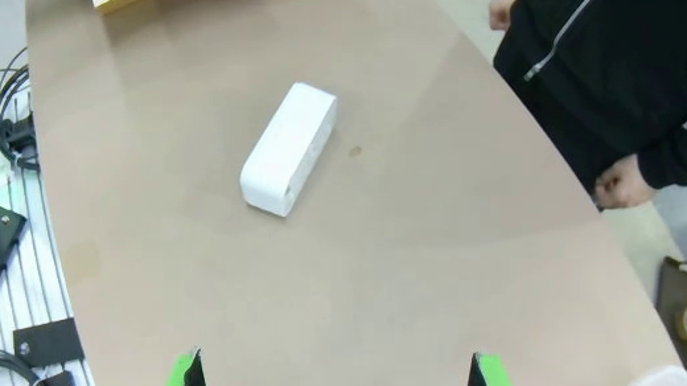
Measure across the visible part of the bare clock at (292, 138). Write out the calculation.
Real size ≈ 14.0 cm
Edges: (256, 208), (319, 89)
Size in the image = √((319 - 256)² + (208 - 89)²) = 135 px
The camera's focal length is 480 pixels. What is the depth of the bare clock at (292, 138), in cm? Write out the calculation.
Distance from the camera = focal length × real size / size in the image = 480 × 14.0 / 135 = 49.8 cm
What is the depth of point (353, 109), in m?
0.566
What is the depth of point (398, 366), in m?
0.446
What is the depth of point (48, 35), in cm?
63.2
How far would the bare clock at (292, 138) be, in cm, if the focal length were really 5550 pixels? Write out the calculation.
Distance from the camera = focal length × real size / size in the image = 5550 × 14.0 / 135 = 575.6 cm
